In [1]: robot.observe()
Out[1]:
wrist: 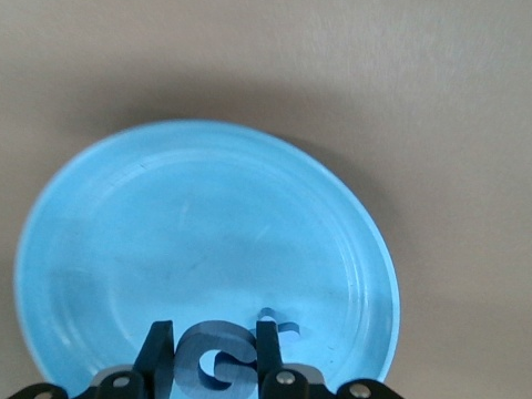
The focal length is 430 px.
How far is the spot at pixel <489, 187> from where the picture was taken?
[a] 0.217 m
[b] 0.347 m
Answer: [a]
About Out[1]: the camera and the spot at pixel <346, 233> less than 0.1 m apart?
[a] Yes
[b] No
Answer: [b]
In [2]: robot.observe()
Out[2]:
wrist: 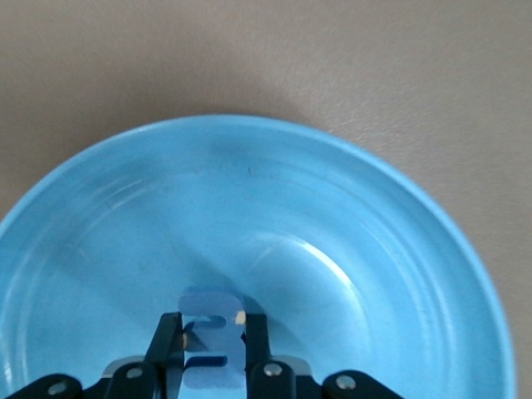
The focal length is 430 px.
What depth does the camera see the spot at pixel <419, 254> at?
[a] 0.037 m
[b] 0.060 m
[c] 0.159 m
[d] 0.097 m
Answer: [c]
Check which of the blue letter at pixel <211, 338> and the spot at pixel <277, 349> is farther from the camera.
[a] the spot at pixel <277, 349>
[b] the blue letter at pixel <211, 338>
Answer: [a]
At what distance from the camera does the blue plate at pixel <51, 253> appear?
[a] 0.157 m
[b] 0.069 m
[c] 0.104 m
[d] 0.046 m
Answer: [a]
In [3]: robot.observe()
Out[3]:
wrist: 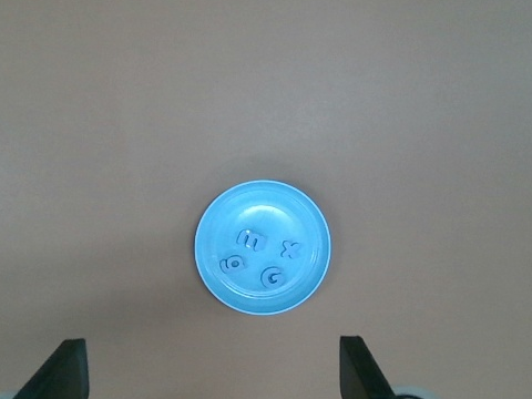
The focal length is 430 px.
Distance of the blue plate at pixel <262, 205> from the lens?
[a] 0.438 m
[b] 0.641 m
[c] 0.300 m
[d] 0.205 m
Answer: [b]
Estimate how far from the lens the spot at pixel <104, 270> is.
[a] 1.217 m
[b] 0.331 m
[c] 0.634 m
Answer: [c]
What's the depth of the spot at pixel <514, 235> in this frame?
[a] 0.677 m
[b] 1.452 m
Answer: [a]
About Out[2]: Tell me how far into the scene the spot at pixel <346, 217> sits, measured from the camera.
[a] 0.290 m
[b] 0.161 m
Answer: [b]
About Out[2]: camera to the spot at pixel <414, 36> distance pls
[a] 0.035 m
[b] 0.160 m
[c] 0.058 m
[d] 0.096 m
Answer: [b]
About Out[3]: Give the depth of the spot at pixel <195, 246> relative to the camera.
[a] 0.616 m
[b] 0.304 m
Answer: [a]
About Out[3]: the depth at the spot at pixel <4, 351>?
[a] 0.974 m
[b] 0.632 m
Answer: [b]
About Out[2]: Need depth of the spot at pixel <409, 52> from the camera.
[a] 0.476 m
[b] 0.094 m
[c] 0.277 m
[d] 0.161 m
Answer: [d]
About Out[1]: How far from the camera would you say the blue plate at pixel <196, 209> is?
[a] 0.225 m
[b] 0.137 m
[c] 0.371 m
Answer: [a]
